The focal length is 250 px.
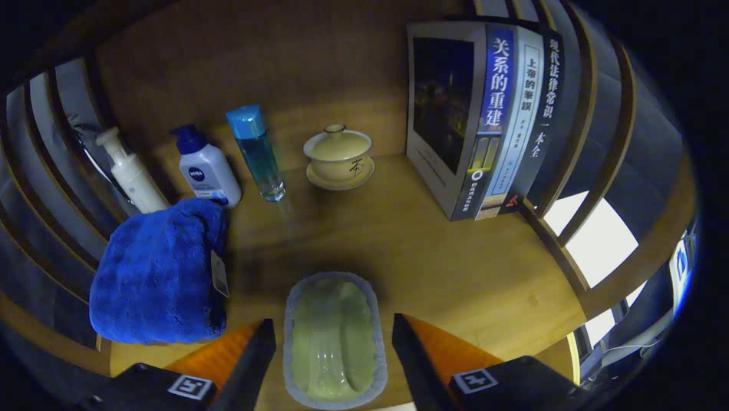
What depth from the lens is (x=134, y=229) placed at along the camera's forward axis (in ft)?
0.650

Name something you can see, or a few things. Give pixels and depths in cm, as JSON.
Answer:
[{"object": "lidded teacup", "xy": [339, 157], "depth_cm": 27.3}, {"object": "pump bottle", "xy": [130, 173], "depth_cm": 20.7}, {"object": "blue-capped bottle", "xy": [256, 154], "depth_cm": 25.5}, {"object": "lotion bottle", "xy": [206, 167], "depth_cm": 24.6}, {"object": "folded blue towel", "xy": [161, 276], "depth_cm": 15.3}, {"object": "pale oblong dish", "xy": [334, 339], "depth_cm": 13.2}]

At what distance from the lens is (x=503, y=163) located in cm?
21.7

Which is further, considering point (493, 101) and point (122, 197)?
point (122, 197)

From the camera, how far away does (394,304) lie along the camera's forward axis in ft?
0.665

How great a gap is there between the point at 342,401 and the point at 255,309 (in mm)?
127

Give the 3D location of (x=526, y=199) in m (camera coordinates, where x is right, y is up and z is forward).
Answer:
(0.204, 0.014, 0.267)

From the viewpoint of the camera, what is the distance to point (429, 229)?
27.0cm

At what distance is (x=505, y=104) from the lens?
16.8 centimetres

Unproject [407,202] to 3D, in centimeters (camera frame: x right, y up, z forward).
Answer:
(5.3, 0.5, 30.5)

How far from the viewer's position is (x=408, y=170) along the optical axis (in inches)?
14.04

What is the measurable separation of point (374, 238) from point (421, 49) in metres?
0.254

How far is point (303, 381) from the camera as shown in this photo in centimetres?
12.3

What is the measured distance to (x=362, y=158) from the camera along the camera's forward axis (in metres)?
0.292

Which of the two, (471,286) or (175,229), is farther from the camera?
(471,286)

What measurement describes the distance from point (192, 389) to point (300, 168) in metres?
0.352

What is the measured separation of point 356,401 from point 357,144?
0.935 feet

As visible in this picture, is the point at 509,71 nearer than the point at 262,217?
Yes
